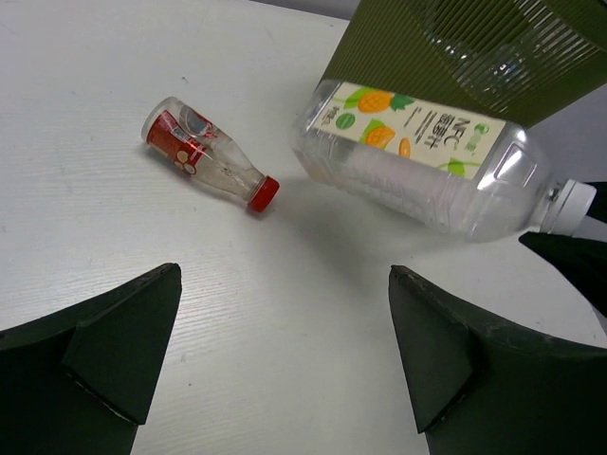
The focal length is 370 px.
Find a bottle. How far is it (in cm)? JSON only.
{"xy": [465, 171], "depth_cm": 25.6}
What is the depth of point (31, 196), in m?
0.34
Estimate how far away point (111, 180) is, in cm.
37.1
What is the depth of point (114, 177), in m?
0.37
